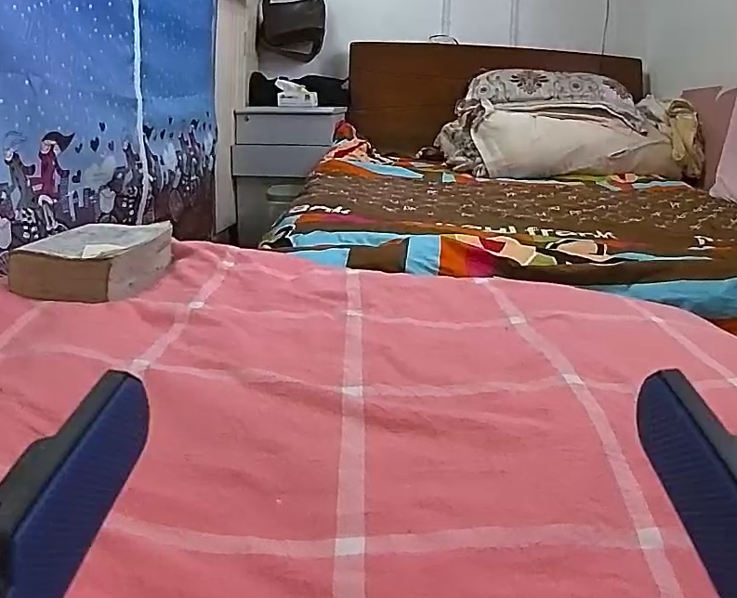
Depth comparison between the spot at x=372, y=376 and the spot at x=502, y=163: which is farther?
Answer:
spot at x=502, y=163
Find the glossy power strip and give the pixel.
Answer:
no glossy power strip in view
Find the thick worn book and give the pixel.
Answer:
x=90, y=260
The spot at x=464, y=396: less than 600 mm from camera? True or false?
Answer:
true
